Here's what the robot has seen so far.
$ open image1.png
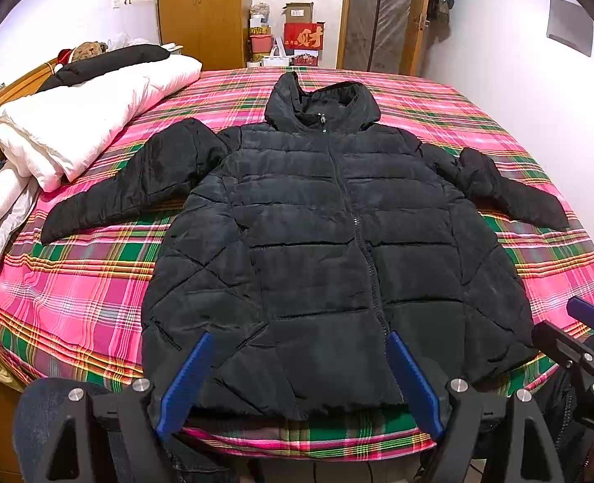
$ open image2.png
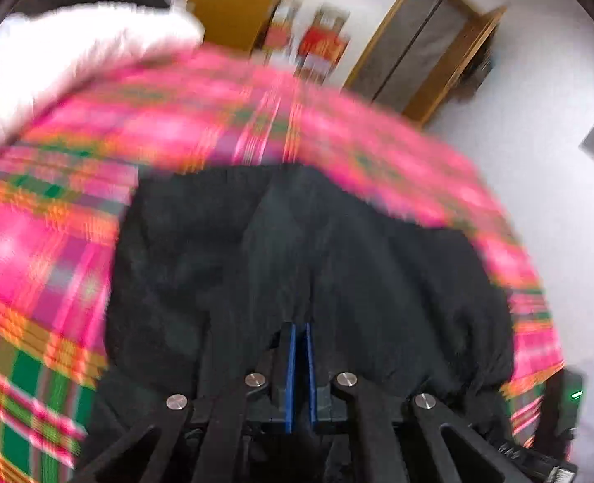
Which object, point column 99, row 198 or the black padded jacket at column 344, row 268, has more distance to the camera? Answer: Point column 99, row 198
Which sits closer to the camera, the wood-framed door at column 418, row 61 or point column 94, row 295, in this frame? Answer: Point column 94, row 295
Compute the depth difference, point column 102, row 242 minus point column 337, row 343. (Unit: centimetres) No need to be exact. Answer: Roughly 5 cm
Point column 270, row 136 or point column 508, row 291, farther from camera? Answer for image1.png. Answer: Point column 270, row 136
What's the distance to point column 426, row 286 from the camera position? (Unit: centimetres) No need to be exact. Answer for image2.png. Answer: Roughly 18 cm
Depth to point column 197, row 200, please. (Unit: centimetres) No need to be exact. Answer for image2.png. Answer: Roughly 19 cm
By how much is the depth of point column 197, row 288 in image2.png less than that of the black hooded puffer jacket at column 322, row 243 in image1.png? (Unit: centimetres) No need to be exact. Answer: 14 cm
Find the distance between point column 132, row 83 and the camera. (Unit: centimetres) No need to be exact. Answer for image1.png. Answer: Roughly 59 cm
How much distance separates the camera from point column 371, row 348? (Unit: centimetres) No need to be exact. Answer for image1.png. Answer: Roughly 22 cm
